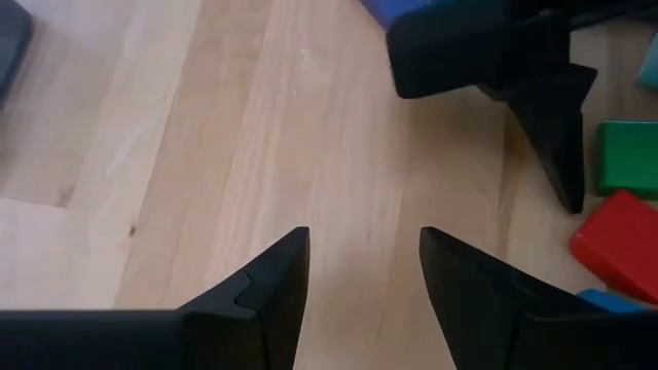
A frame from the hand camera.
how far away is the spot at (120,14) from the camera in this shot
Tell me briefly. The spot at (120,14) sits 0.219 meters from the camera.
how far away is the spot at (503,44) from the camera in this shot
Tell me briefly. The spot at (503,44) sits 0.112 meters from the camera.
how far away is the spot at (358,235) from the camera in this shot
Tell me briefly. The spot at (358,235) sits 0.166 meters from the camera.
